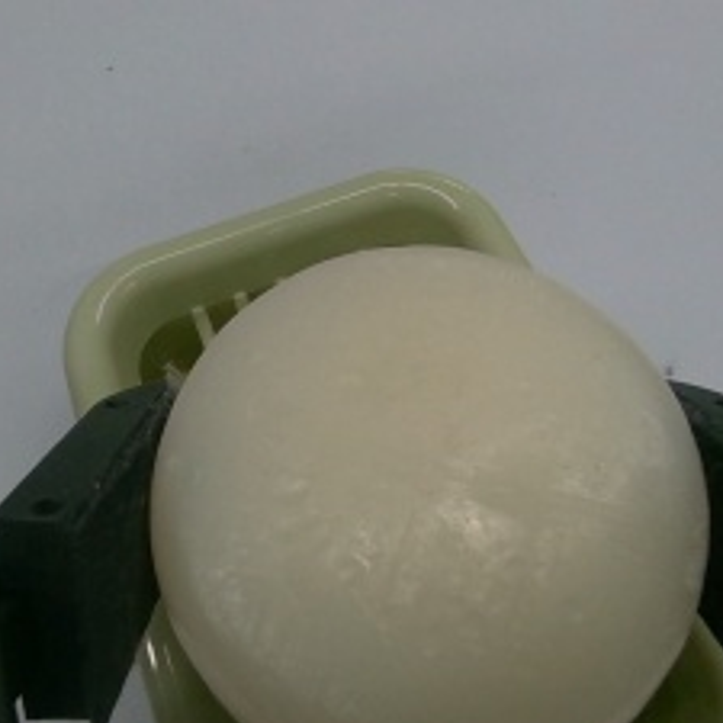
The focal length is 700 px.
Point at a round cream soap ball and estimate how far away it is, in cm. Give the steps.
Position in the image: (428, 493)
Opposite edges: (152, 509), (705, 509)
Size in pixels = 705 - 152 = 553 px
Physical size ≈ 6.1 cm
Depth = focal length * physical size / size in pixels = 700 * 6.1 / 553 = 7.7 cm
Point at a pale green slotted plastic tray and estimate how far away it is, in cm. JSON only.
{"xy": [149, 313], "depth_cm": 13.1}
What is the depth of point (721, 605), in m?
0.082
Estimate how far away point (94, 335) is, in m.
0.123
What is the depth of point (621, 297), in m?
0.160
